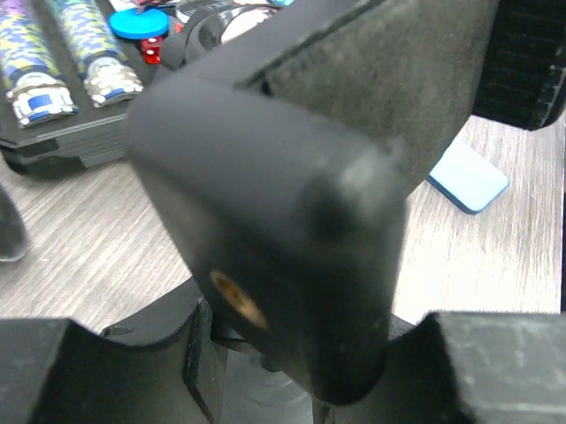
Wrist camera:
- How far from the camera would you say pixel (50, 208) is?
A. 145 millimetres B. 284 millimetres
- B
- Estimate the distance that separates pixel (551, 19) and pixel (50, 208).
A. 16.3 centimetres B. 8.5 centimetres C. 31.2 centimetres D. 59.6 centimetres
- C
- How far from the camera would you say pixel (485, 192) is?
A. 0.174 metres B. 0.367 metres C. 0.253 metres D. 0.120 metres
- B
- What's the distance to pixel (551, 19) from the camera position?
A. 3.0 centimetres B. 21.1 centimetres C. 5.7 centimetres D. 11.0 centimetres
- D
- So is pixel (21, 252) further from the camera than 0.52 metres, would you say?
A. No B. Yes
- A
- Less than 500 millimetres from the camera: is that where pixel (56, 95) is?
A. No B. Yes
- B
